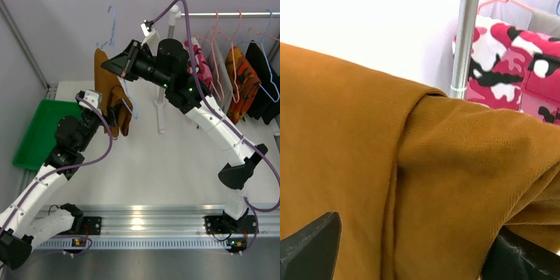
* **the cloth near <382, 187> separation from fingertips:** 0.026 m
